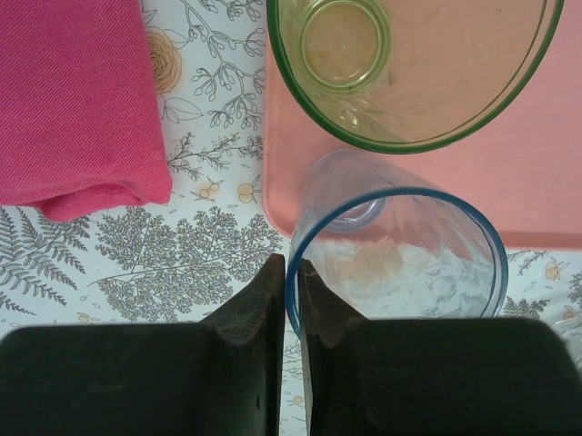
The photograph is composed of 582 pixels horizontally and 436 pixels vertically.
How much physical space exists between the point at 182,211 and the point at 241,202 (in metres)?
0.045

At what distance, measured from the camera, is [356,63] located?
23.2cm

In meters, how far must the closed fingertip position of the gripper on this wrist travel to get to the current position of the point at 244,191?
0.127

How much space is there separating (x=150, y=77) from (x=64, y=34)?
4.8 centimetres

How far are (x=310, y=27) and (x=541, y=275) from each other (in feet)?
0.908

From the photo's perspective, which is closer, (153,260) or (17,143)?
(17,143)

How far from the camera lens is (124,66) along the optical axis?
0.678ft

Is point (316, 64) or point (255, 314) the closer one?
point (255, 314)

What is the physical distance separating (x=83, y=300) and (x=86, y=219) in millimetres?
75

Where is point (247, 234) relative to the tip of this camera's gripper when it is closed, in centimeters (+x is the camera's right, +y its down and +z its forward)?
(-3.2, -0.6, 12.9)

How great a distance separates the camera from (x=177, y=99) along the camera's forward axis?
240 millimetres

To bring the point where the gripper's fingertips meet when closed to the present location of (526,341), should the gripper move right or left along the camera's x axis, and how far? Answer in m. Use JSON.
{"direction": "right", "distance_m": 0.021}

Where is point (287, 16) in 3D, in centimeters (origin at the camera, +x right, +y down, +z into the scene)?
(0.0, -12.4, 21.7)

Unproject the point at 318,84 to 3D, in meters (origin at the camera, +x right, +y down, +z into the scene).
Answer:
(0.021, -0.089, 0.234)

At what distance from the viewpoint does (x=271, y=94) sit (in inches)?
9.24

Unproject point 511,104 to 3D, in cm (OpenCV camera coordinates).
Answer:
(15.7, -8.0, 24.7)

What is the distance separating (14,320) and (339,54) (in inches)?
13.26

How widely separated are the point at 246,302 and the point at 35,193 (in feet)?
0.646

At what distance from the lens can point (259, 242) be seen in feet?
0.924

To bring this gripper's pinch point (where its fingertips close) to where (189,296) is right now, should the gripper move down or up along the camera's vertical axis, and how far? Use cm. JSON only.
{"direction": "down", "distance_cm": 4.7}

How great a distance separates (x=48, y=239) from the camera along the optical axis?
0.274 m

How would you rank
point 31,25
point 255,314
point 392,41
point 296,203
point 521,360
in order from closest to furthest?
point 521,360
point 255,314
point 31,25
point 392,41
point 296,203

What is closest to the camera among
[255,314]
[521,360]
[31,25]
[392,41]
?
[521,360]

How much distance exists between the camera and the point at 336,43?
0.744 ft

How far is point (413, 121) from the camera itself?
0.808 ft

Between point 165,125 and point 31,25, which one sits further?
point 165,125

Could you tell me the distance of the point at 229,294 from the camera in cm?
9.9
